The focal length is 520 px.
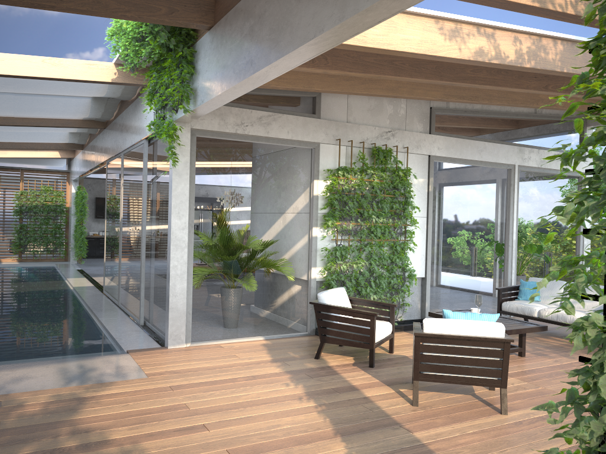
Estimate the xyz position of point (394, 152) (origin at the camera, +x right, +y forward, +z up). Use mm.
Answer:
(1370, 7866, 1113)

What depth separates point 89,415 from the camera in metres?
4.09

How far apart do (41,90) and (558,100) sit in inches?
306

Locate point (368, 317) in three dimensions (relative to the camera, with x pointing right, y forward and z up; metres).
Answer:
(0.71, 5.68, -0.98)

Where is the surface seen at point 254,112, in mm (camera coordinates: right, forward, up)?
(-625, 6720, 1466)

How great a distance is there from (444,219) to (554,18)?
444 cm

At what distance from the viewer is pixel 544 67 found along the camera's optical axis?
6.03 metres

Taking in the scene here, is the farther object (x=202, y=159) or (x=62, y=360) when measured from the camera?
(x=202, y=159)

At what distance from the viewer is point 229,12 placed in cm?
464

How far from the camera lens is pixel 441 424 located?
4099mm

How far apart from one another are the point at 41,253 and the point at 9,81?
459 inches

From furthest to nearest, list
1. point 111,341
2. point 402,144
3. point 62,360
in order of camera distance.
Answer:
1. point 402,144
2. point 111,341
3. point 62,360

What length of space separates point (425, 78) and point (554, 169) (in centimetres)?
464

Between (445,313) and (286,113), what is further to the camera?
(286,113)

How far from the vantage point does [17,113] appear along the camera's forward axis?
9567mm

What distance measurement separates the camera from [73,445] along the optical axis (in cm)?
355

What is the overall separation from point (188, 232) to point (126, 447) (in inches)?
125

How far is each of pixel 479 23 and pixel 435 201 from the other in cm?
330

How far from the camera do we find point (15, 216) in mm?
17271

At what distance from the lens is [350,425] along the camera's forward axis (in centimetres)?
402

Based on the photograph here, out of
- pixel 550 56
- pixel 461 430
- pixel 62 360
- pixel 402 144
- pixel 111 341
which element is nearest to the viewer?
pixel 461 430

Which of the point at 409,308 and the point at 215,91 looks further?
the point at 409,308

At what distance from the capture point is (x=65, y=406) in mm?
4268
